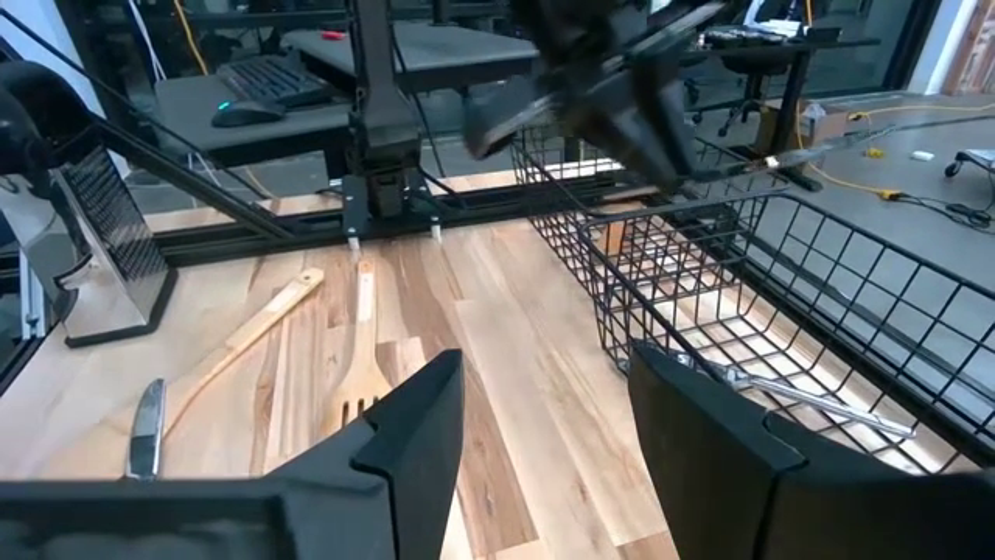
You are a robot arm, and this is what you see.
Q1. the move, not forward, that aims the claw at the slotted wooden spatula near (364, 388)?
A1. I'd say 133 millimeters left and 177 millimeters down.

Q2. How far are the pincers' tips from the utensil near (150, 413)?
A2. My estimate: 422 millimeters.

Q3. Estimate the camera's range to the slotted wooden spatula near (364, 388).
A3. Its depth is about 422 millimeters.

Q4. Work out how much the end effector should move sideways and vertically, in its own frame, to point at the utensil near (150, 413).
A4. It's 297 millimeters left and 182 millimeters down.

